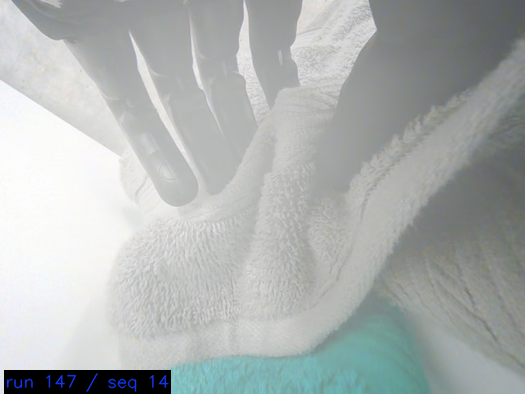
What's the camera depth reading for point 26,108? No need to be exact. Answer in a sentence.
The depth is 39 centimetres.
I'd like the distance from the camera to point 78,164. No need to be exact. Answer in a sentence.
That's 37 centimetres.
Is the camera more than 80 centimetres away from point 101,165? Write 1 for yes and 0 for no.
0
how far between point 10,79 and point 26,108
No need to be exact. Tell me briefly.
Approximately 7 centimetres.
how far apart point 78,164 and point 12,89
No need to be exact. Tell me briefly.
~15 centimetres
